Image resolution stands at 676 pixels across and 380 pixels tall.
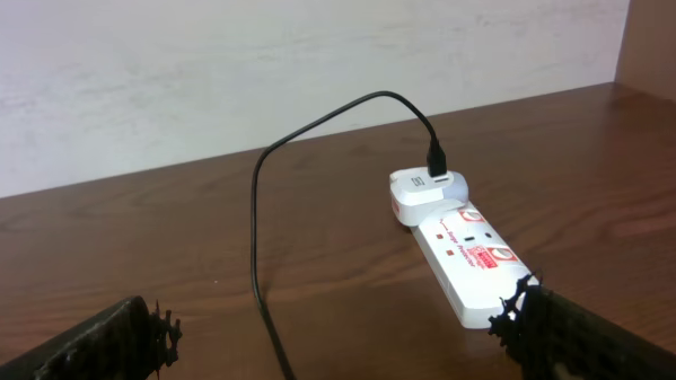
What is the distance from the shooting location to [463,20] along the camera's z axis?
549 mm

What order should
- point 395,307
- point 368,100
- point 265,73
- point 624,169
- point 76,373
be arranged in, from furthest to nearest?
1. point 368,100
2. point 265,73
3. point 624,169
4. point 395,307
5. point 76,373

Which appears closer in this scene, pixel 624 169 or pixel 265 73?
pixel 624 169

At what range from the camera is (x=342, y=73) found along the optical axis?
0.57 metres

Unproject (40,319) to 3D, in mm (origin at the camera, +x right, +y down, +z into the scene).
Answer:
(-286, 125, 339)

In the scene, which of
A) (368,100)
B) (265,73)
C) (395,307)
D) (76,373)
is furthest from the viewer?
(368,100)

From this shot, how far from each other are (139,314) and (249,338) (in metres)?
0.22

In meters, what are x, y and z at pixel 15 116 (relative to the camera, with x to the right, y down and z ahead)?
(-0.488, -0.111, 0.533)

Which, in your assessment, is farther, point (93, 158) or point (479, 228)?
point (93, 158)

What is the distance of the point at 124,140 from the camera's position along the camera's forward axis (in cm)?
57.3

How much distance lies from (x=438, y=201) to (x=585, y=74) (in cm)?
47.0

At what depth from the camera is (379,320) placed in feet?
0.94

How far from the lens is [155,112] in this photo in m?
0.56

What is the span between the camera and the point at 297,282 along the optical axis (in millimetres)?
333

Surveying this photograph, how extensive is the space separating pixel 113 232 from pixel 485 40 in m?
0.60

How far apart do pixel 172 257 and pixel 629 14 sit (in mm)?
741

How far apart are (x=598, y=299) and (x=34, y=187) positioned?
0.78m

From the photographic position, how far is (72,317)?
33.5 cm

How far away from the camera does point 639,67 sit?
1.917 feet

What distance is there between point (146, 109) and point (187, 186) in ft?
0.47

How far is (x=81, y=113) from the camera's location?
54.4cm

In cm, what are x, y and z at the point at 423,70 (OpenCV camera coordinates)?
(13.4, -18.8, 57.9)
